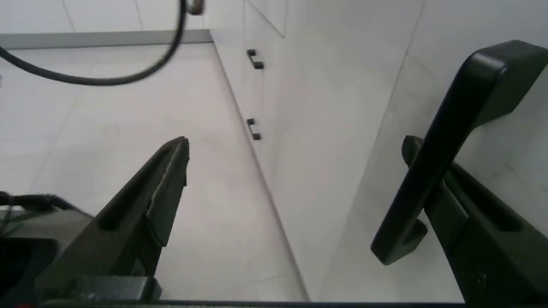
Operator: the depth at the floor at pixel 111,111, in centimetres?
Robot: 129.5 centimetres
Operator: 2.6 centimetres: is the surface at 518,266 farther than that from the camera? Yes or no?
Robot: Yes
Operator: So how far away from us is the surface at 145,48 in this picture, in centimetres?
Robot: 188.1 centimetres
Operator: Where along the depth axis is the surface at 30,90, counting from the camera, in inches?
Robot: 55.0 inches
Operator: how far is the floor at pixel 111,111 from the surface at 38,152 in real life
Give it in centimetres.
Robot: 34.0 centimetres
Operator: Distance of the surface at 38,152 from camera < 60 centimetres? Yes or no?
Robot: No
